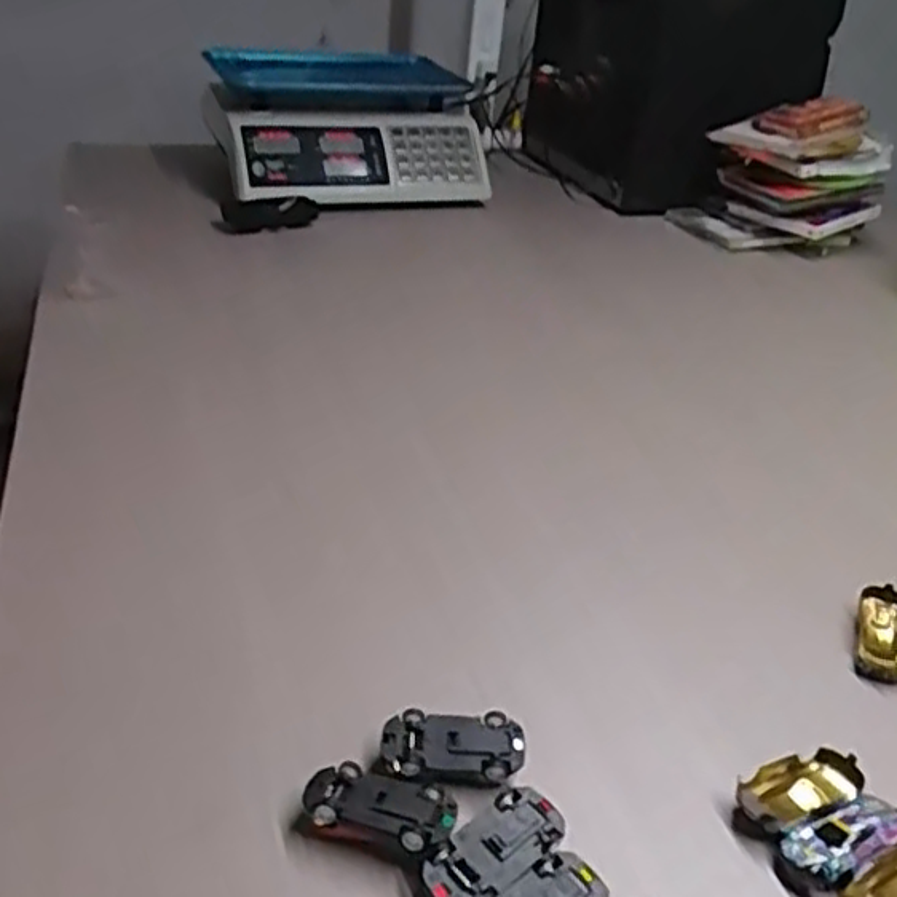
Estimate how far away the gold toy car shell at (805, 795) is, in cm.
42.7
